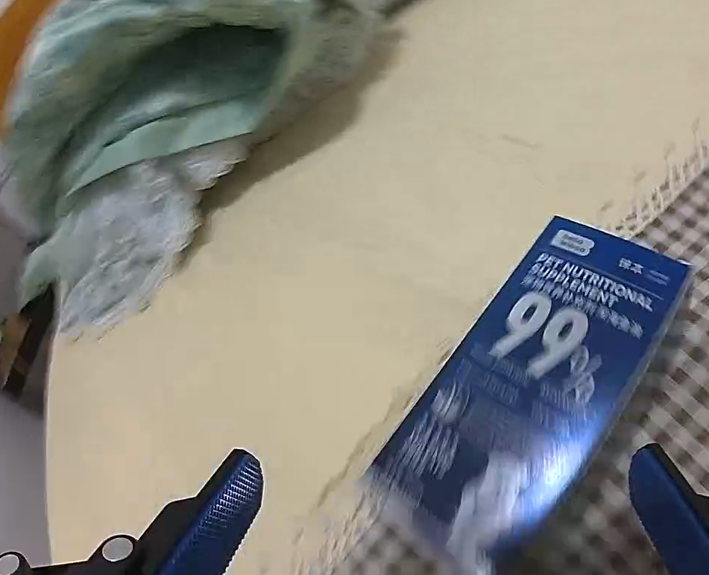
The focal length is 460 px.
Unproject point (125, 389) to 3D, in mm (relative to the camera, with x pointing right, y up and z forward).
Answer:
(-201, -81, 356)

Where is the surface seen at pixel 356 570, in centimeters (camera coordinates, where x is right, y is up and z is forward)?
(-0.4, -12.0, 17.0)

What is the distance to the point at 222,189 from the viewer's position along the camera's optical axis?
1.491ft

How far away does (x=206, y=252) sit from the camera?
15.47 inches

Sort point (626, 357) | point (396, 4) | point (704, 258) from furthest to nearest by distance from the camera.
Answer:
point (396, 4) > point (704, 258) > point (626, 357)

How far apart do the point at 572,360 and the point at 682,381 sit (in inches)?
2.48

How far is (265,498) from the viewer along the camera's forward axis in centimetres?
21.8

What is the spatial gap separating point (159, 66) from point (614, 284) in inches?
14.58

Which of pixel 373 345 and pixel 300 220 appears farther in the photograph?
pixel 300 220

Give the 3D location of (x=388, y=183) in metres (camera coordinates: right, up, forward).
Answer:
(0.022, 0.072, 0.312)

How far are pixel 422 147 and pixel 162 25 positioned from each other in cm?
23.2

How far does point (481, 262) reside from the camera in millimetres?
230

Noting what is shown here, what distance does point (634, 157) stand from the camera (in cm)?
21.5

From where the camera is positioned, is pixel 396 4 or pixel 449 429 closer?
pixel 449 429

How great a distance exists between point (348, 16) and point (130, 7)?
0.198 m

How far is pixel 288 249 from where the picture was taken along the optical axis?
0.328 meters

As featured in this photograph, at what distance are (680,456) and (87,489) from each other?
0.416 meters

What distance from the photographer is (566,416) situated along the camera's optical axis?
11.2 cm

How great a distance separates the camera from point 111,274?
380 millimetres

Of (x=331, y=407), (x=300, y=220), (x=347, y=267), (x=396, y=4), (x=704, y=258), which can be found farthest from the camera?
(x=396, y=4)

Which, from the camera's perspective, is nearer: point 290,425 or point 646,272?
point 646,272

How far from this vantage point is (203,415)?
0.918ft

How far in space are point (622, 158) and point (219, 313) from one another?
285mm
